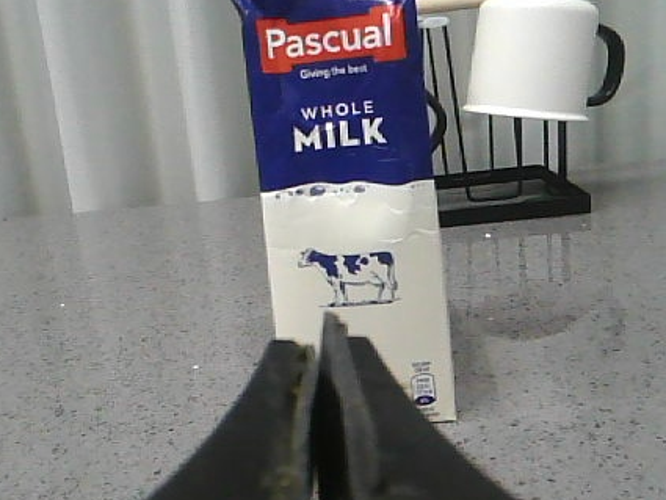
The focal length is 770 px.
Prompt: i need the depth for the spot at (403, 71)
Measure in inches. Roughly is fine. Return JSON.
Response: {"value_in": 11}

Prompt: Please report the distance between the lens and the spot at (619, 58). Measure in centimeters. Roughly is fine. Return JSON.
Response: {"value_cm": 60}

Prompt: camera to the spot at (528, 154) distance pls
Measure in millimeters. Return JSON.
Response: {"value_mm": 734}

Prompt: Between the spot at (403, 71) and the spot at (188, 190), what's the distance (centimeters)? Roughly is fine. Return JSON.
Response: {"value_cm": 55}

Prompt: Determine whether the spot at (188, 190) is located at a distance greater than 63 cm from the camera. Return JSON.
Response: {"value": true}

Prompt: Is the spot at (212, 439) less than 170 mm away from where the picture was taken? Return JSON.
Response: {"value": true}

